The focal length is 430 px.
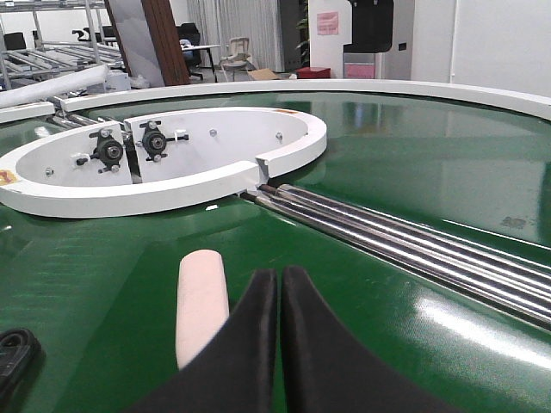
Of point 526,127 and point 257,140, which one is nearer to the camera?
point 526,127

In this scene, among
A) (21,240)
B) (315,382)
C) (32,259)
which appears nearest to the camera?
(315,382)

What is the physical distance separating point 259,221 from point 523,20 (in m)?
2.89

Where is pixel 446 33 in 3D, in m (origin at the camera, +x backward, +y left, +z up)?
(-3.106, -1.232, 1.143)

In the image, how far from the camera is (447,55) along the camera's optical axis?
315.2 cm

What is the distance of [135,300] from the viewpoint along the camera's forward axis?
0.42 metres

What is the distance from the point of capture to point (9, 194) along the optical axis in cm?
64.1

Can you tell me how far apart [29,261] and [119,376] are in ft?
0.83

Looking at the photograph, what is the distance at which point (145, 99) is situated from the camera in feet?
5.14

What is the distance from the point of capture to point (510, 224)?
522mm

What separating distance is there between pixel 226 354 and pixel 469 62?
3408 mm

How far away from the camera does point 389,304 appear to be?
0.39m

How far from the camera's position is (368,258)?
0.47m

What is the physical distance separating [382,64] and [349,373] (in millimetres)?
3294

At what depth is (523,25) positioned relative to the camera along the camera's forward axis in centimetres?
271.6

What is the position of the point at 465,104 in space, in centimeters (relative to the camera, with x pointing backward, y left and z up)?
(-116.4, -51.3, 23.7)

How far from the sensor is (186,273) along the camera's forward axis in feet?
1.18

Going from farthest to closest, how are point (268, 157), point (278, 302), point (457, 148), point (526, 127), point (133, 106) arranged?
1. point (133, 106)
2. point (526, 127)
3. point (457, 148)
4. point (268, 157)
5. point (278, 302)

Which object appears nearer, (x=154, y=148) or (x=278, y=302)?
(x=278, y=302)

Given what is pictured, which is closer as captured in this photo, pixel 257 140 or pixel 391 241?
pixel 391 241

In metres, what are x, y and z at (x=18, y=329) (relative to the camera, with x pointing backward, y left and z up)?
(-0.363, 0.218, -0.116)

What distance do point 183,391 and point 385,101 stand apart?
130.0cm

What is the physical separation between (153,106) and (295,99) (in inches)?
19.30
